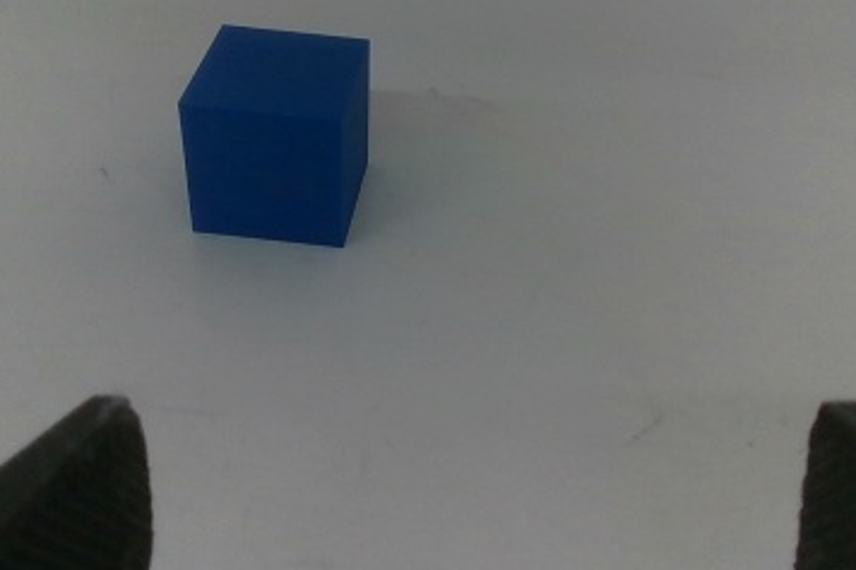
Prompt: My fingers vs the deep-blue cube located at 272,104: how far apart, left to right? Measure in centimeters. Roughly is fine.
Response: 6 centimeters left to line up with the deep-blue cube located at 272,104.

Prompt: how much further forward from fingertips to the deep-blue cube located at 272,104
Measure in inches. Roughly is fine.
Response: 9 inches from the fingertips.

